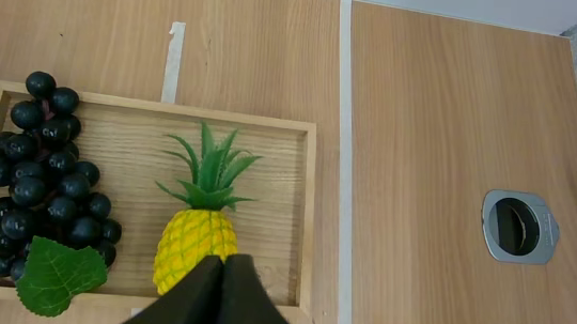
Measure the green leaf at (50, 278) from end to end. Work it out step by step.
Real span: about 4.7 cm
Edge pixels: (25, 273), (94, 287)
Apparent span = sqrt((94 - 25)^2 + (287 - 273)^2) = 70 px
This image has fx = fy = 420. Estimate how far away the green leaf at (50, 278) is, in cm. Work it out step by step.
Distance = focal length * real span / apparent span = 420 * 4.7 / 70 = 28.2 cm
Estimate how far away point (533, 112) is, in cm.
43.6
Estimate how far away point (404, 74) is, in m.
0.420
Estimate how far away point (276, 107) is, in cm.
38.5
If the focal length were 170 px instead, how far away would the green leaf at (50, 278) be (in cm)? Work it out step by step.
Distance = focal length * real span / apparent span = 170 * 4.7 / 70 = 11.4 cm
